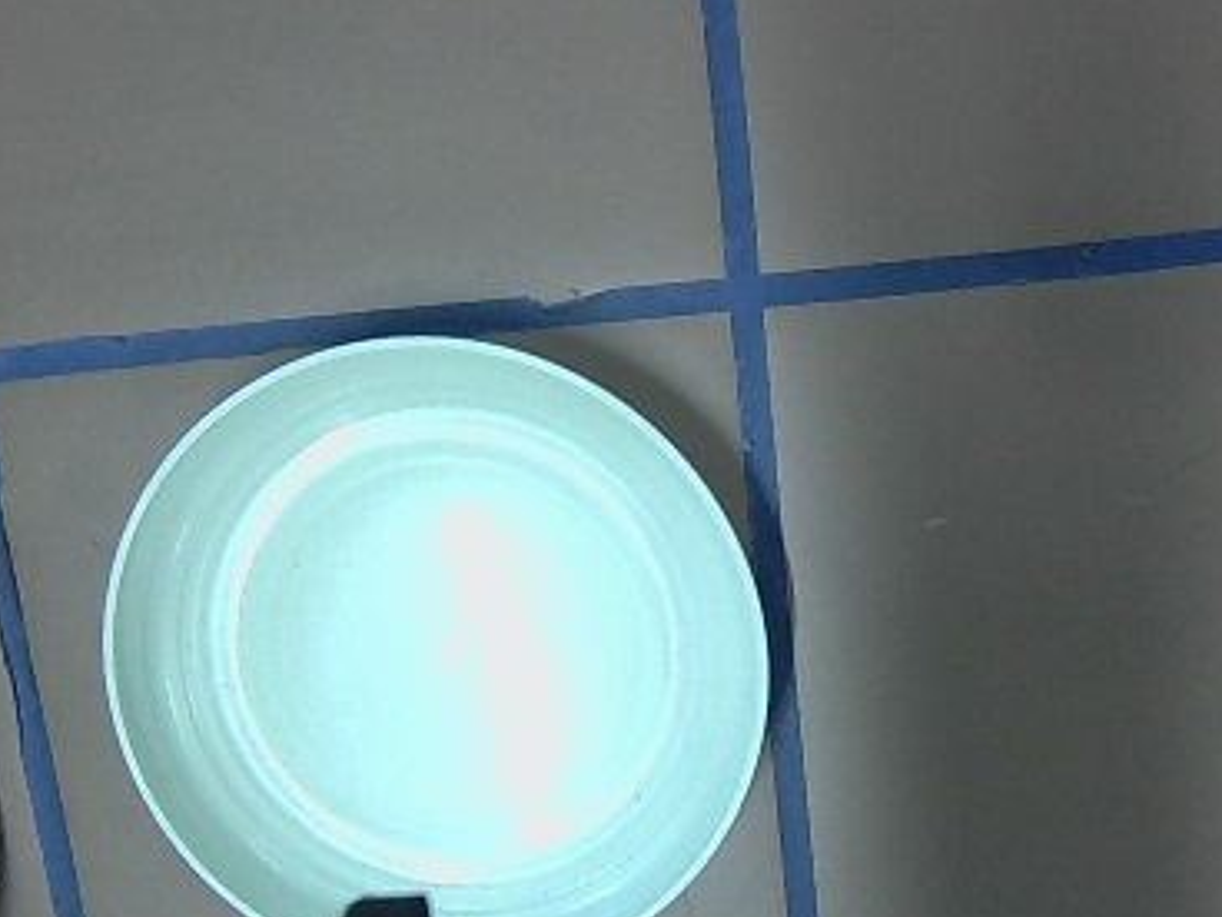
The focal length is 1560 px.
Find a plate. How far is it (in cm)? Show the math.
Location: (439, 649)
Endpoints: (112, 584), (761, 727)
Span in the image = √((761 - 112)² + (727 - 584)²) = 665 px
Real span ≈ 19.4 cm
Depth = focal length × real span / span in the image = 1560 × 19.4 / 665 = 45.5 cm
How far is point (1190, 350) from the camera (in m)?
0.451
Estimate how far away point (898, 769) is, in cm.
48.2
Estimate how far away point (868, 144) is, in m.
0.440
